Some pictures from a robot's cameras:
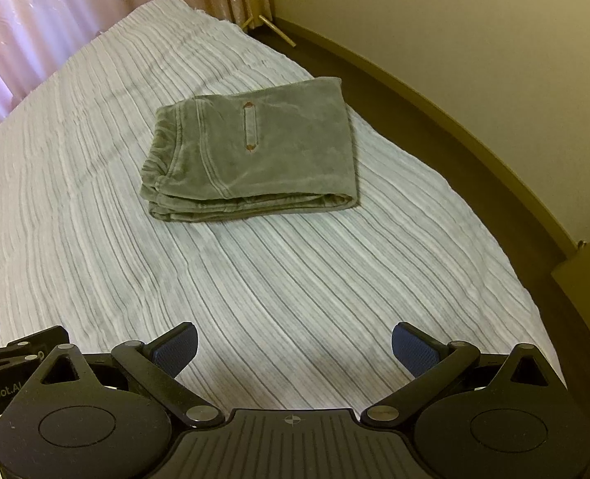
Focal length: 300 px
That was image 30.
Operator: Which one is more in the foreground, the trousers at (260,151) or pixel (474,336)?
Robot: pixel (474,336)
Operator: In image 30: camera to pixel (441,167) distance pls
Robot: 45.9 inches
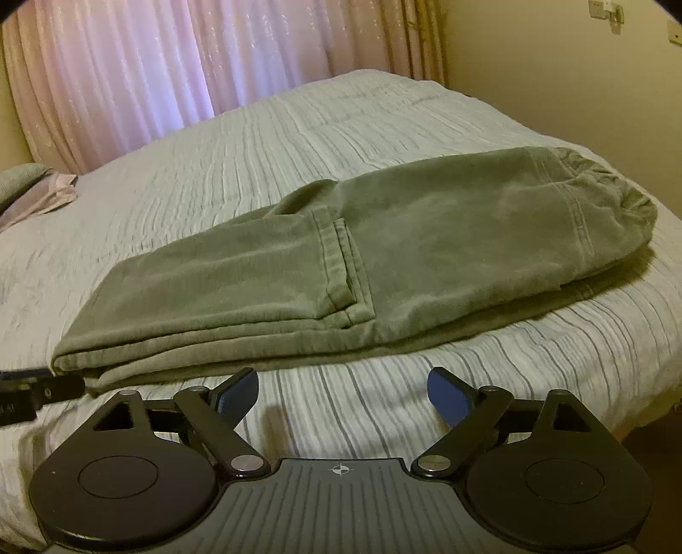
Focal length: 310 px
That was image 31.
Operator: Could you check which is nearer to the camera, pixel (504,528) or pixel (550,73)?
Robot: pixel (504,528)
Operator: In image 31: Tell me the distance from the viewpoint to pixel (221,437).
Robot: 2.6 inches
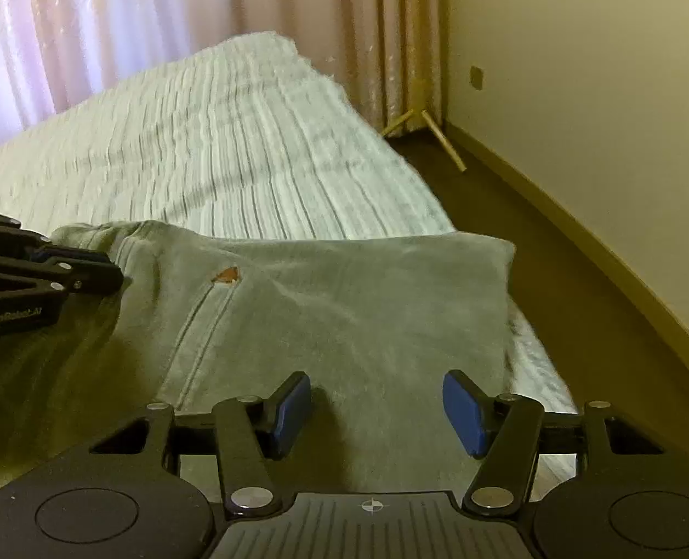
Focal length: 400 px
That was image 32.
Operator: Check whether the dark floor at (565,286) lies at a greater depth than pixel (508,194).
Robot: no
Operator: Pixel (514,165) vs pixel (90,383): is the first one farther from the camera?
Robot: yes
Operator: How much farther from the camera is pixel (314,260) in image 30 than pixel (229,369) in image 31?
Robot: 7.9 inches
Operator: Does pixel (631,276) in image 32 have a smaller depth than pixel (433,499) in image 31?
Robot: no
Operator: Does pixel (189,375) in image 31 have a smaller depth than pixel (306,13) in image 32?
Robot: yes
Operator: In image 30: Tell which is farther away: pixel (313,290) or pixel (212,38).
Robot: pixel (212,38)
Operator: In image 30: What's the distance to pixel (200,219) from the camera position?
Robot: 16.1 inches
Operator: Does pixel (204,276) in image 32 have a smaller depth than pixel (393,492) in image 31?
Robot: no
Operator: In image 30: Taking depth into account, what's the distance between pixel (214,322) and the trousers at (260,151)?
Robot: 9.1 inches
